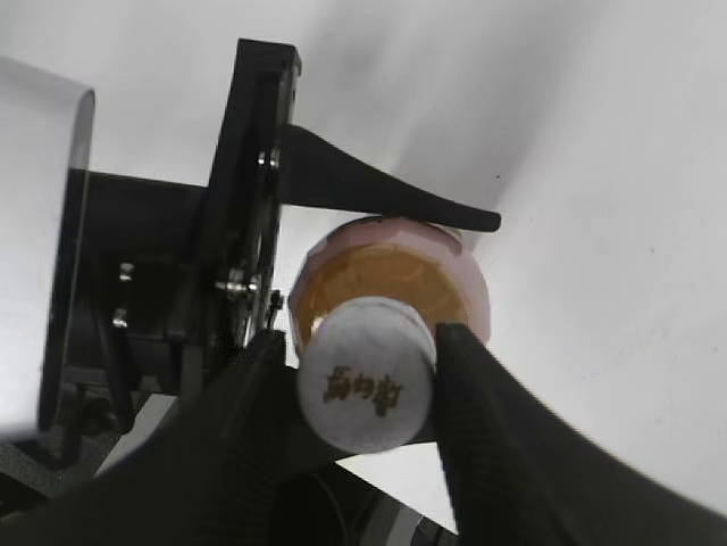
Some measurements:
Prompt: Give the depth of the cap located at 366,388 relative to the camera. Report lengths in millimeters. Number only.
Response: 111

